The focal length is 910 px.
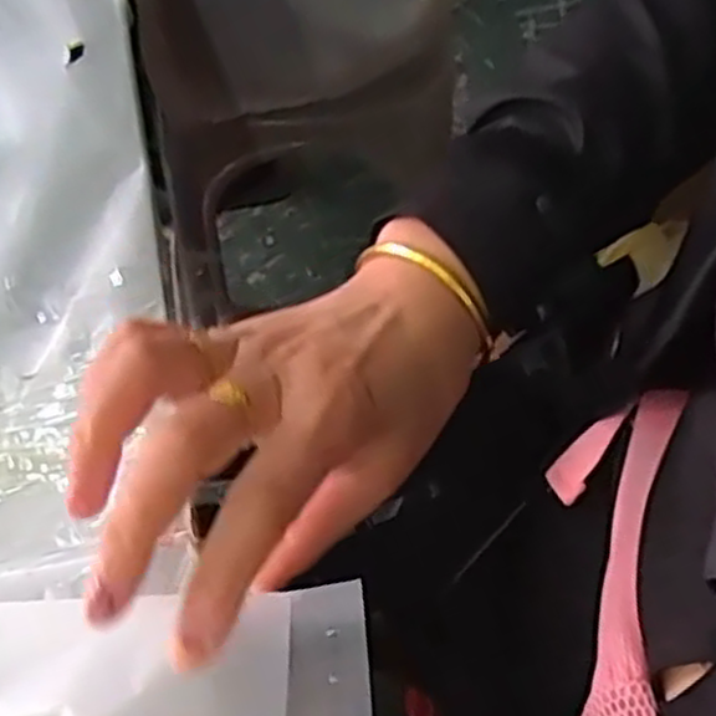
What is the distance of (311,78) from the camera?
815 mm

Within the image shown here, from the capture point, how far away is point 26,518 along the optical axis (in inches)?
13.08

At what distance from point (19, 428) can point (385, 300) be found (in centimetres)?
15.3

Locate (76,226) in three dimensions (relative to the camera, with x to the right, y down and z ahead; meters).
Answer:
(-0.124, -0.056, 0.399)

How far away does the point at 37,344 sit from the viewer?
0.371 meters

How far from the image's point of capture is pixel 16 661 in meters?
0.276

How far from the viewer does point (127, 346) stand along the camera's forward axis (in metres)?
0.273

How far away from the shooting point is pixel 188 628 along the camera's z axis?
246 millimetres

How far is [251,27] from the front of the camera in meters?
0.771

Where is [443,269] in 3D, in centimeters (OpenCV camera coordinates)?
(3.0, -3.1, 34.4)

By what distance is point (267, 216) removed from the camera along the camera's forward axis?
1.287 meters

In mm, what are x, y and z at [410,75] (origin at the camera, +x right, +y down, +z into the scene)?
(42, -236, 818)

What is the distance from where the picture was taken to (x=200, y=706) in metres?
0.269

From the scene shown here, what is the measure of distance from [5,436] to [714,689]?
0.879ft

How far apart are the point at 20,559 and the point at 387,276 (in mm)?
172

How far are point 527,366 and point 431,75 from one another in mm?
513
